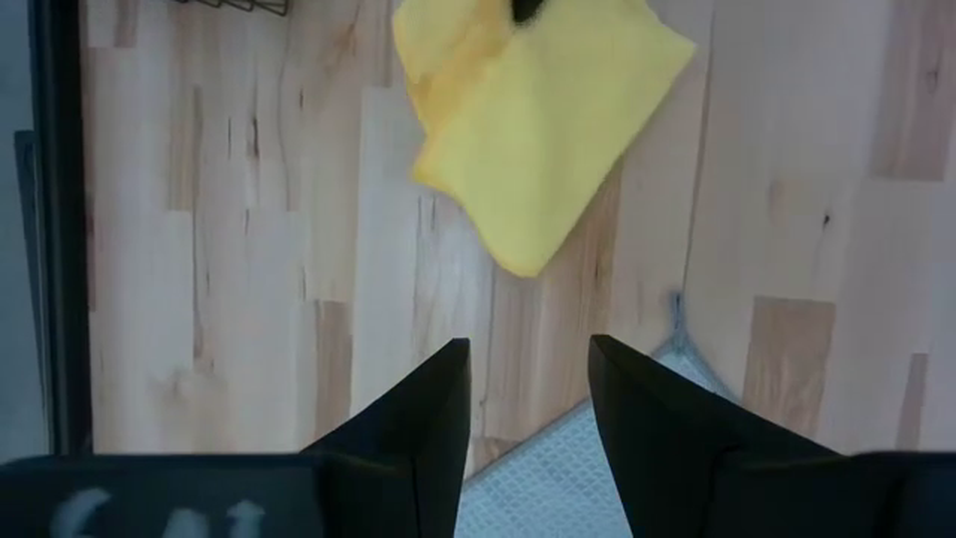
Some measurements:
With respect to the gripper tips, the lateral displacement of the yellow towel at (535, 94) is 2cm right.
Aligning the fingers with the yellow towel, as seen in the wrist camera, takes a vertical move of 6cm up.
Looking down the gripper's axis, the fingertips are behind the yellow towel by 21cm.
